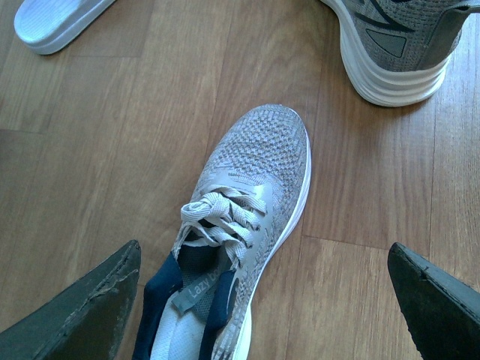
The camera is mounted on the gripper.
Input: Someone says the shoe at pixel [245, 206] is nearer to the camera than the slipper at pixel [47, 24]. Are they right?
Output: yes
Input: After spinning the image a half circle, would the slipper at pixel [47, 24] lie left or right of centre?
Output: right
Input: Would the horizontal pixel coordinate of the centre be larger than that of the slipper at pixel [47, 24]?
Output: yes
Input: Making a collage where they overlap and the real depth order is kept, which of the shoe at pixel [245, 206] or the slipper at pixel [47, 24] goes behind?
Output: the slipper
